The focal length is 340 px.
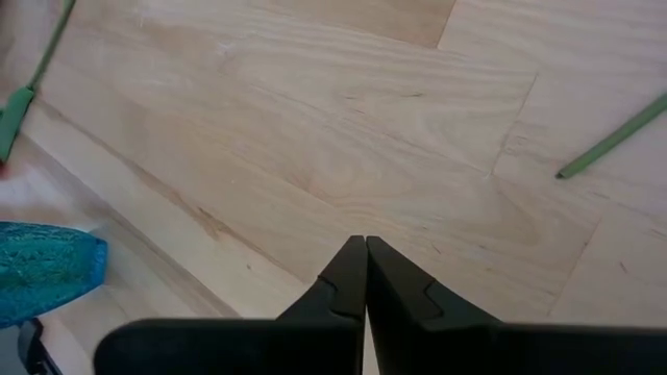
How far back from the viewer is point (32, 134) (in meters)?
0.366

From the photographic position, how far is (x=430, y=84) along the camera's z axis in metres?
0.162

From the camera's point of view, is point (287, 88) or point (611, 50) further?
point (287, 88)

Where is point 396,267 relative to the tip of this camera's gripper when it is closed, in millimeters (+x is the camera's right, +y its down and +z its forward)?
(4, 0, -29)

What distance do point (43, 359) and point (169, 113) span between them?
0.305m

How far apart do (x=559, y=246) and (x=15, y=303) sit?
332mm

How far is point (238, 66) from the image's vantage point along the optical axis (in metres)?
0.224

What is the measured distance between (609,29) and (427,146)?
81 mm

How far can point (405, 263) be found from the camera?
0.084 meters

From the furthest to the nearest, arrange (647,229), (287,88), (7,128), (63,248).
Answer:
(7,128), (63,248), (287,88), (647,229)

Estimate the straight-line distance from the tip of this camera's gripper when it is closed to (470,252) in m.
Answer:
0.068

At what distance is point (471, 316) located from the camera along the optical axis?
0.059m

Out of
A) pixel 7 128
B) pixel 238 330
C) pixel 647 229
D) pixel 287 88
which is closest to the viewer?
pixel 238 330

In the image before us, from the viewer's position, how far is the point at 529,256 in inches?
5.57

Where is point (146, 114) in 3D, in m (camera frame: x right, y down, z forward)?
(-0.152, -0.062, 0.271)

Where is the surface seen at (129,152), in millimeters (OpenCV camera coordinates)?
(-171, -32, 281)

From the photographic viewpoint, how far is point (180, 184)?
0.249m

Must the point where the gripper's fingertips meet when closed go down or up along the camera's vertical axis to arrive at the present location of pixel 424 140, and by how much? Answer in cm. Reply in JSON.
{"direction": "up", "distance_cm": 4.3}

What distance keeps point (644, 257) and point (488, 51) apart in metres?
0.102

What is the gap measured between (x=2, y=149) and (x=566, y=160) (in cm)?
55.5

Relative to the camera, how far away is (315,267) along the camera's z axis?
192 mm

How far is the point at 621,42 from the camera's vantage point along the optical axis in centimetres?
12.8

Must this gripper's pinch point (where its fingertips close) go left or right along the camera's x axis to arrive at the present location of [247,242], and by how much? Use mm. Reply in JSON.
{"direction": "left", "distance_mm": 66}

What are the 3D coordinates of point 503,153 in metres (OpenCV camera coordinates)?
(0.074, -0.016, 0.147)

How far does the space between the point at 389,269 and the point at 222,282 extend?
0.177m

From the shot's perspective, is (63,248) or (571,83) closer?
(571,83)

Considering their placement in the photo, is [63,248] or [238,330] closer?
[238,330]
